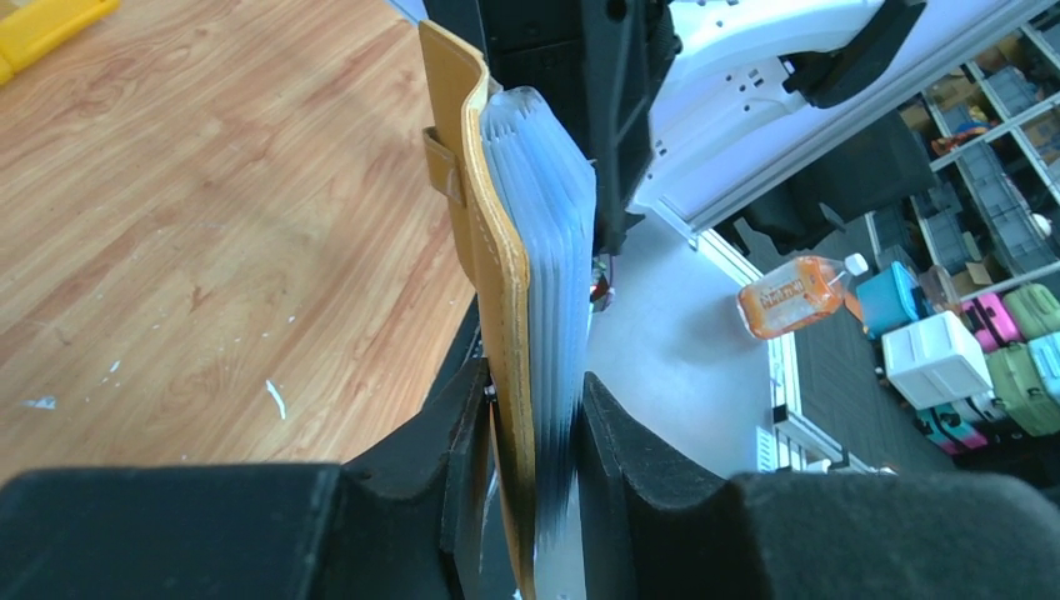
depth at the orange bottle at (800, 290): 85.6 cm
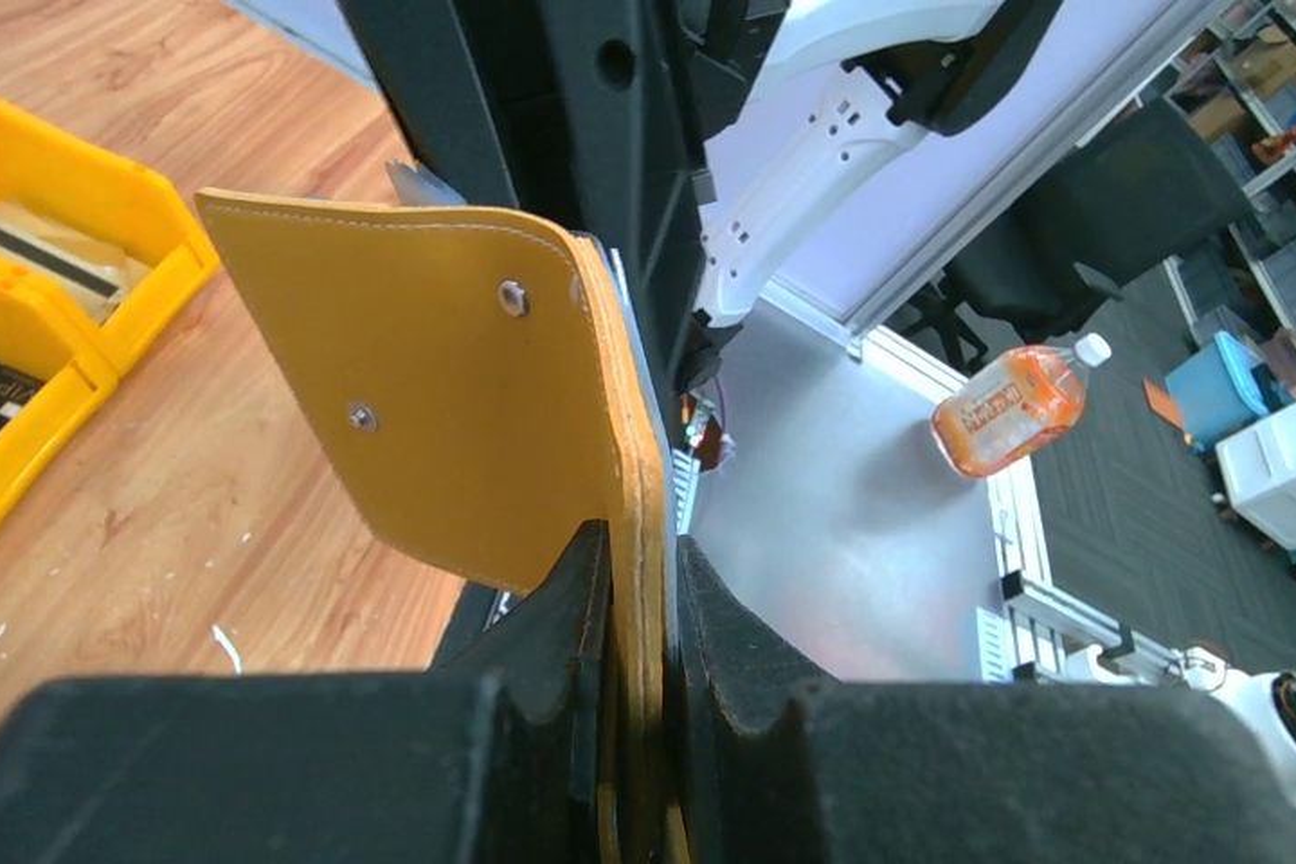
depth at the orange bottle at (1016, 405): 82.9 cm
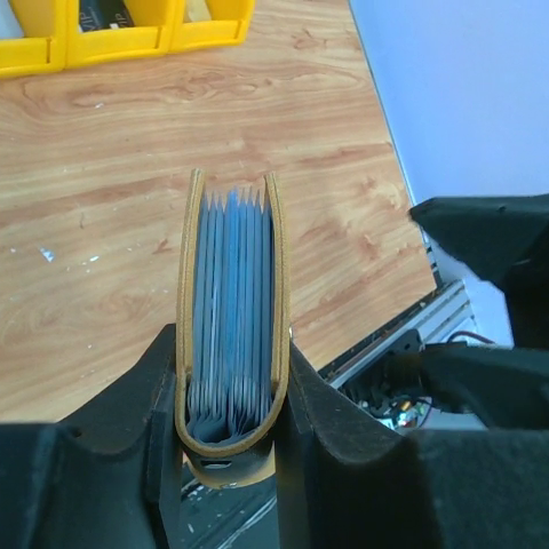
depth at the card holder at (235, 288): 11.4 cm
